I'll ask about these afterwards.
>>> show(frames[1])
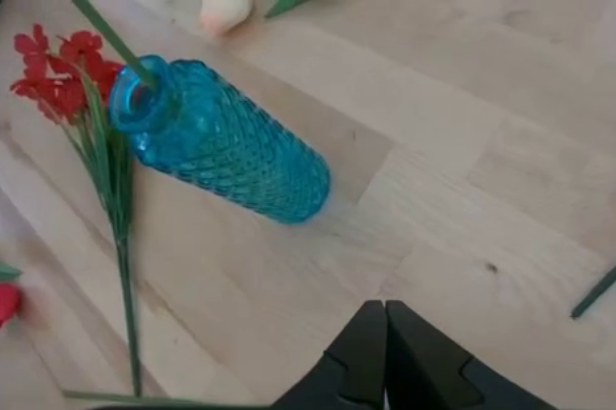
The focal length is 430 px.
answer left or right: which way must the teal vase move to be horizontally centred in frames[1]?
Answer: right
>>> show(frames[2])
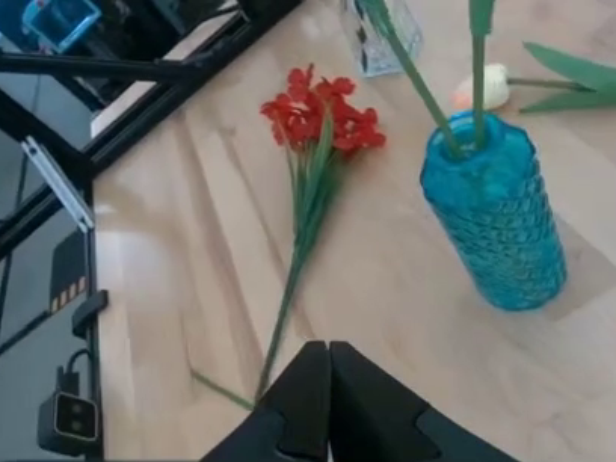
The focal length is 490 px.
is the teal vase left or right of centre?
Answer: right
